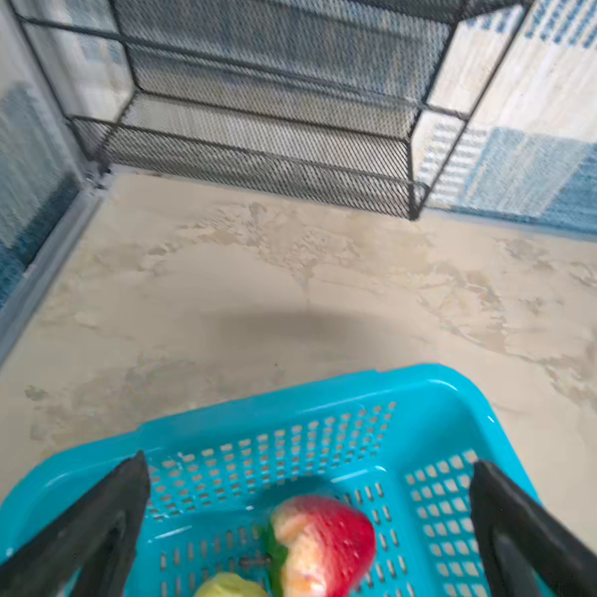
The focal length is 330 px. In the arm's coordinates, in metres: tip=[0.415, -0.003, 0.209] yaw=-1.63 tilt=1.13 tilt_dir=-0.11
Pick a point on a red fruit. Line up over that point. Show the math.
Red fruit: pixel (325, 533)
Where the gripper would land: (280, 528)
Offset right in the image ≈ 0.027 m
Offset up in the image ≈ -0.002 m
Image right, in the arm's axes = (cos(yaw), sin(yaw)) = (cos(-1.63), sin(-1.63)) = (-0.059, -0.998)
Image up, in the arm's axes = (-sin(yaw), cos(yaw)) = (0.998, -0.059)
Move = offset right × image right + offset up × image up = 0.027 × (-0.059, -0.998) + (-0.002) × (0.998, -0.059) = (-0.004, -0.027) m
Target = tip + move = (0.415, -0.003) + (-0.004, -0.027) = (0.411, -0.030) m
Length of the move = √((-0.004)² + (-0.027)²) = 0.027 m
Lined up already (within 0.02 m)? 0.027 ≥ 0.02, so no
